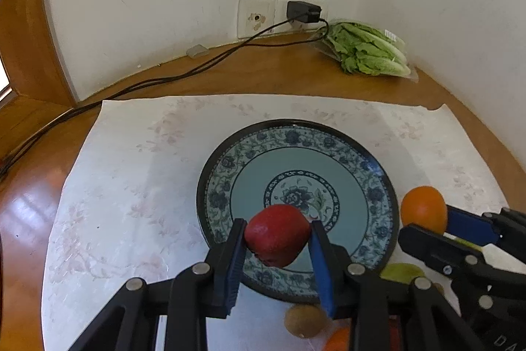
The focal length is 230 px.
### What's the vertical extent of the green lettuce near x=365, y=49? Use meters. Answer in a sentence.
Its top is 0.072 metres up.

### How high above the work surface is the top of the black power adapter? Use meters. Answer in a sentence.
It reaches 0.092 metres.

